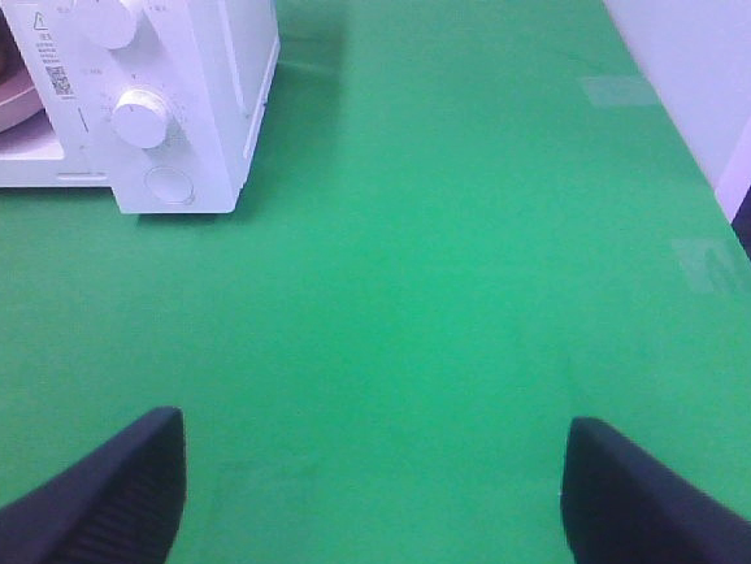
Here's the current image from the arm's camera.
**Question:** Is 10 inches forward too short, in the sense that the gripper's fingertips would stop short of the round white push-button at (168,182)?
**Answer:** Yes

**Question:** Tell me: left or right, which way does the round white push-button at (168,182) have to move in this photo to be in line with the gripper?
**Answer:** Right

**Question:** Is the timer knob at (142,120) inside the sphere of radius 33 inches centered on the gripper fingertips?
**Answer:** Yes

